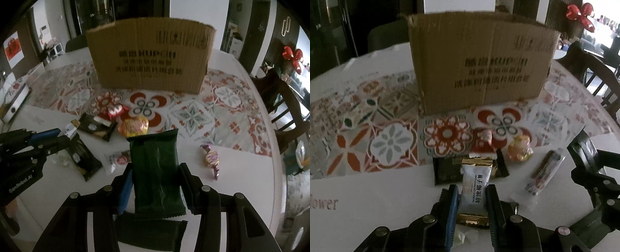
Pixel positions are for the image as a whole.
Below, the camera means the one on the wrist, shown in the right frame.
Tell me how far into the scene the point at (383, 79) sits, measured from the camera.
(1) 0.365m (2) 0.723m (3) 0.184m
(1)

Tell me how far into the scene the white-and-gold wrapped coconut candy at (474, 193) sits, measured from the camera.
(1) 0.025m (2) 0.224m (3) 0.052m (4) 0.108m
(4)

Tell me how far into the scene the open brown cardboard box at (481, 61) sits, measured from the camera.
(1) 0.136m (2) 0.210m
(2)

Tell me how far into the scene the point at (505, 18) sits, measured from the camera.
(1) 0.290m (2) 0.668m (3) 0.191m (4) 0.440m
(1)

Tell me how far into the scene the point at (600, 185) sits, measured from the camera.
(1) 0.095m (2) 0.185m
(1)

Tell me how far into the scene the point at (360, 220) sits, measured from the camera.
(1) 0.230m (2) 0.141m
(2)

